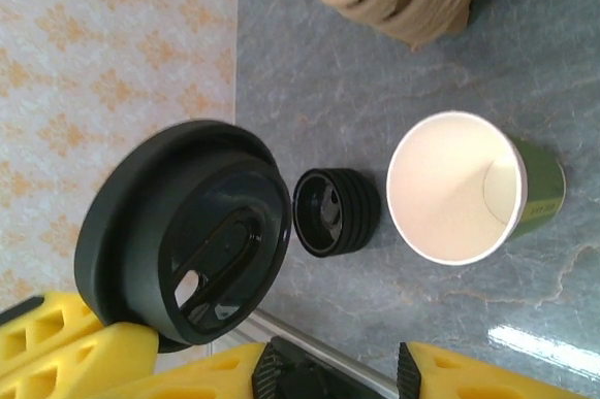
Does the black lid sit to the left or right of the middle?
left
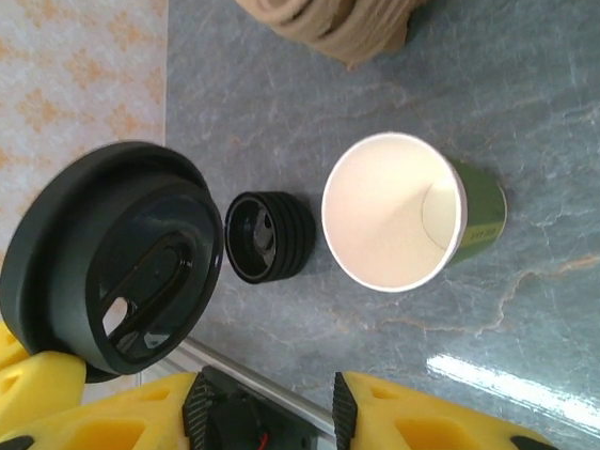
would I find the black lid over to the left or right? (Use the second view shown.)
left
